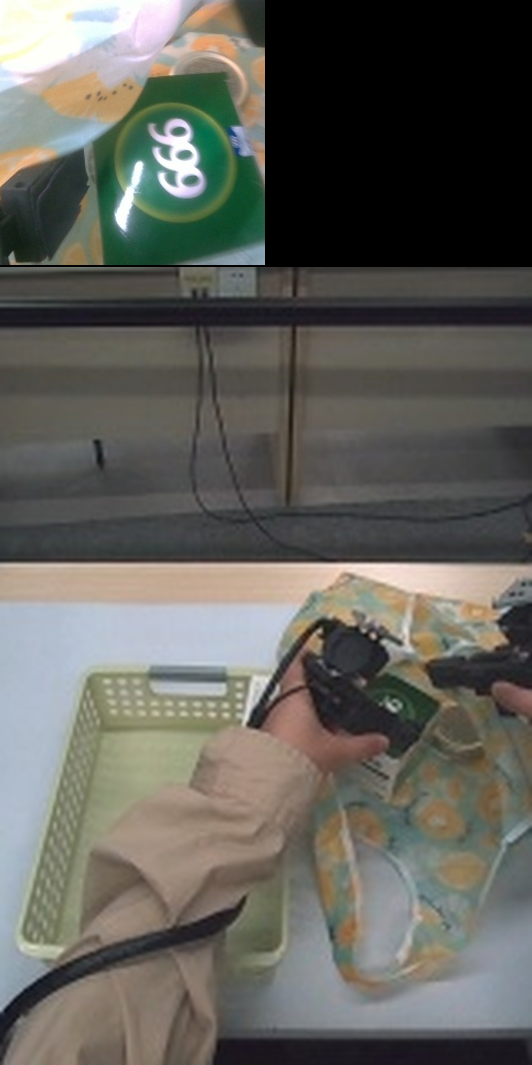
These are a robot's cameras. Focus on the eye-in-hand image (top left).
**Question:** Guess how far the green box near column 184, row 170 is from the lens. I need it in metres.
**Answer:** Approximately 0.091 metres

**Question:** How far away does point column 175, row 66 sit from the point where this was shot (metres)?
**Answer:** Approximately 0.222 metres

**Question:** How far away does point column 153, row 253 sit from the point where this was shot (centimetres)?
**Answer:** Approximately 7.8 centimetres

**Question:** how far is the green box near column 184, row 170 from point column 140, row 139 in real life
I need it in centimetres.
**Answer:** Approximately 2.1 centimetres

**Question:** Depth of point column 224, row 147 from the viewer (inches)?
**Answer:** Approximately 3.6 inches

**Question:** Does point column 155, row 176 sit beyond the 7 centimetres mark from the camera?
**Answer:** Yes

